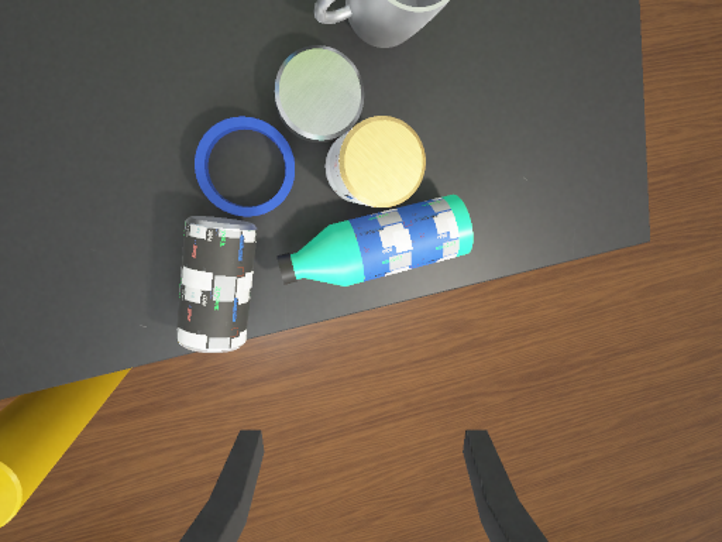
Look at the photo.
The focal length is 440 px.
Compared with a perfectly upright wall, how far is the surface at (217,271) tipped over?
84°
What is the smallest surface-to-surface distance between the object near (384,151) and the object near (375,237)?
1.1cm
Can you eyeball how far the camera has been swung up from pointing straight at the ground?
15°
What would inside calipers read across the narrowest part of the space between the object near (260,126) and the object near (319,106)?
1.0cm
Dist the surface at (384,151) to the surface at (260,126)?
13.5cm
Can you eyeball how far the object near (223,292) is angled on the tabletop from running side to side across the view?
82°
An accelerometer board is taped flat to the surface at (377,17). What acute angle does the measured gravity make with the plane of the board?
1°
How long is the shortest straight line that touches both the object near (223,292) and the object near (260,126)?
0.6cm
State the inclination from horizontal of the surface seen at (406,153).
0°
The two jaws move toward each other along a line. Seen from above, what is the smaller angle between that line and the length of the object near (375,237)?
13°
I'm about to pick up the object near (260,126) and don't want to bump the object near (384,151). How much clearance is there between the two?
3.2cm
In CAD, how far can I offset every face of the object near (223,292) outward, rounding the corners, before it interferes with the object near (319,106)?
9.7cm
